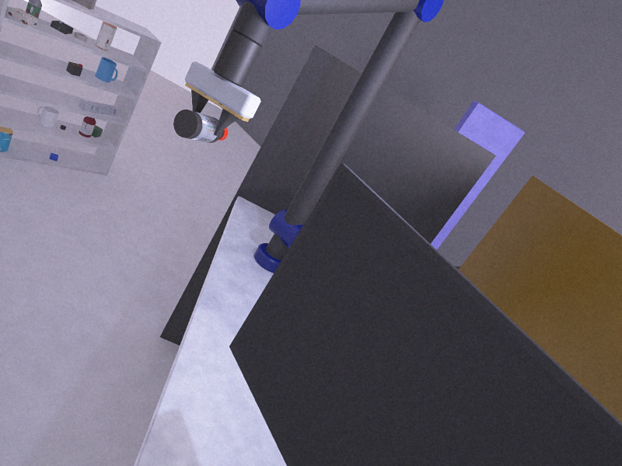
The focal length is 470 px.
[request] For this image, determine the depth of point 11,166. Measure in inches. Answer in JSON.
[reply] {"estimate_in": 87.8}
[request] Where along the depth axis is the bottle at pixel 197,126, counting from the camera (inches)? Answer in JSON.
[reply] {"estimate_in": 29.5}
[request] Which is at less depth: point 337,390 or point 290,220? Answer in JSON.
[reply] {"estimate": "point 337,390"}
[request] Give the depth of point 387,262 relative to the camera. Measure in inches. Answer in JSON.
[reply] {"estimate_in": 20.4}
